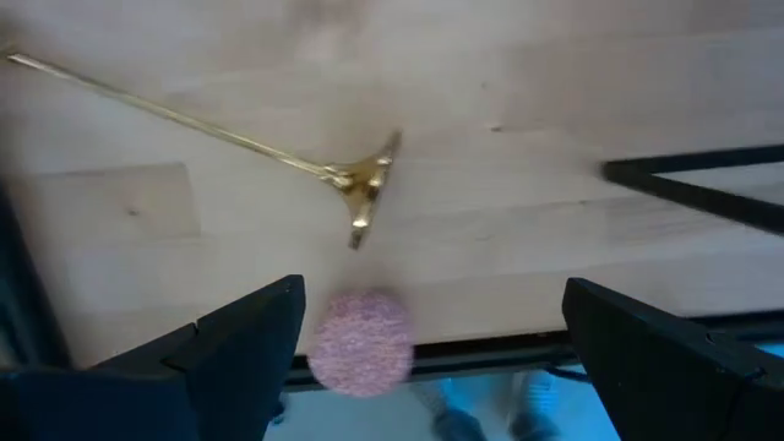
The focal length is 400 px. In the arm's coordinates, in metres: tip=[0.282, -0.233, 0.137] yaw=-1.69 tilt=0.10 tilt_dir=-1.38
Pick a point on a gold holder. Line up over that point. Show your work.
Gold holder: pixel (360, 196)
Spot straight below the gripper: (390, 183)
Gap right in the image ~ -0.019 m
Gap up in the image ~ 0.005 m (as if seen from straight overhead; perspective puts the point's pixel below the landing spot)
Image right, in the arm's axes = (cos(yaw), sin(yaw)) = (cos(-1.69), sin(-1.69)) = (-0.119, -0.993)
Image up, in the arm's axes = (-sin(yaw), cos(yaw)) = (0.993, -0.119)
Move = gap right * image right + gap up * image up = -0.019 * (-0.119, -0.993) + 0.005 * (0.993, -0.119) = (0.007, 0.018) m
Goal = tip + move = (0.282, -0.233) + (0.007, 0.018) = (0.289, -0.215) m
Distance to move = sqrt(0.007**2 + 0.018**2) = 0.019 m
Lined up already (within 0.02 m)? 0.019 < 0.02, so yes
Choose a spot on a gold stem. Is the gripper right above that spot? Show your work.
Gold stem: pixel (20, 59)
Spot straight below the gripper: (390, 183)
Gap right in the image ~ -0.202 m
Gap up in the image ~ 0.071 m
Image right, in the arm's axes = (cos(yaw), sin(yaw)) = (cos(-1.69), sin(-1.69)) = (-0.119, -0.993)
Image up, in the arm's axes = (-sin(yaw), cos(yaw)) = (0.993, -0.119)
Move = gap right * image right + gap up * image up = -0.202 * (-0.119, -0.993) + 0.071 * (0.993, -0.119) = (0.095, 0.192) m
Goal = tip + move = (0.282, -0.233) + (0.095, 0.192) = (0.377, -0.041) m
Distance to move = sqrt(0.095**2 + 0.192**2) = 0.214 m
Lined up (within 0.02 m)? 0.214 >= 0.02, so no
